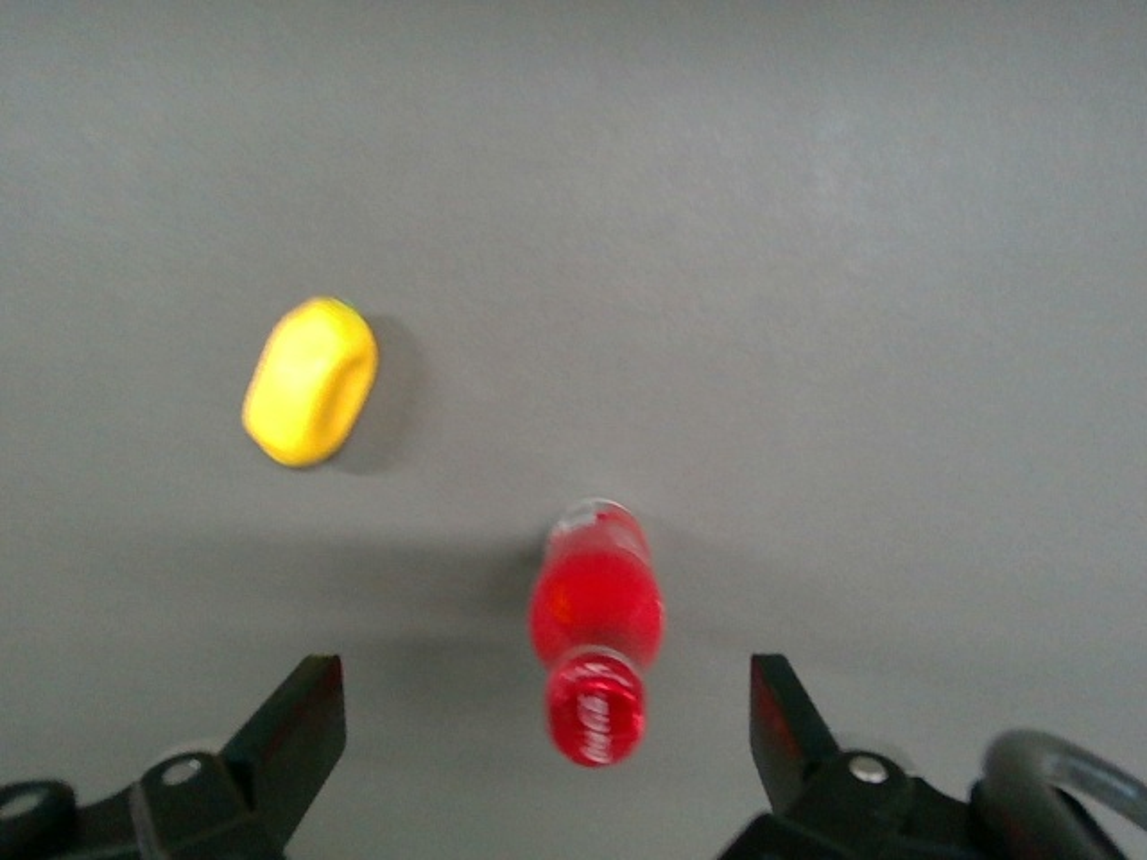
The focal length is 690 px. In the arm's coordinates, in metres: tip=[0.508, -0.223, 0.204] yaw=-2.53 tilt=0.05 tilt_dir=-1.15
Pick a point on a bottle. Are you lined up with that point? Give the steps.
Bottle: pixel (595, 627)
Where the gripper would land: (555, 545)
Error right in the image ≈ 0.014 m
Error up in the image ≈ -0.013 m
Image right, in the arm's axes = (cos(yaw), sin(yaw)) = (cos(-2.53), sin(-2.53)) = (-0.819, -0.574)
Image up, in the arm's axes = (-sin(yaw), cos(yaw)) = (0.574, -0.819)
Move = error right · image right + error up · image up = 0.014 · (-0.819, -0.574) + (-0.013) · (0.574, -0.819) = (-0.019, 0.003) m
Goal = tip + move = (0.508, -0.223) + (-0.019, 0.003) = (0.489, -0.220) m
Distance to move = √((-0.019)² + 0.003²) = 0.019 m
Lined up (within 0.02 m)? 0.019 < 0.02, so yes
